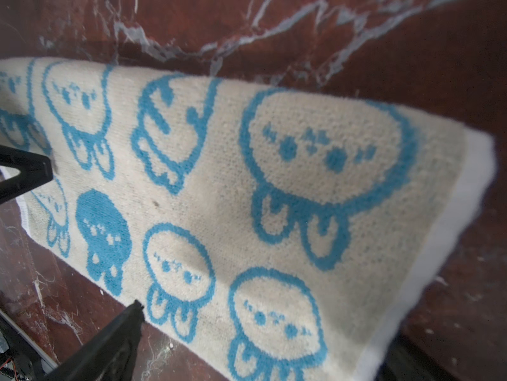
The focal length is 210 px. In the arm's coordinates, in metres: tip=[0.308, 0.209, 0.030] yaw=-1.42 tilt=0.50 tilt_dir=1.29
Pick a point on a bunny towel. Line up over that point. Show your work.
Bunny towel: pixel (273, 212)
Spot straight below the gripper: (249, 303)
Offset right in the image ≈ 0.010 m
Offset up in the image ≈ 0.044 m
Image right, in the arm's axes = (cos(yaw), sin(yaw)) = (cos(-1.42), sin(-1.42)) = (0.150, -0.989)
Image up, in the arm's axes = (-sin(yaw), cos(yaw)) = (0.989, 0.150)
Move = offset right × image right + offset up × image up = 0.010 × (0.150, -0.989) + 0.044 × (0.989, 0.150) = (0.045, -0.003) m
Goal = tip + move = (0.308, 0.209) + (0.045, -0.003) = (0.353, 0.206) m
Distance to move = √(0.045² + (-0.003)²) = 0.045 m
Lined up already (within 0.02 m)? 0.045 ≥ 0.02, so no
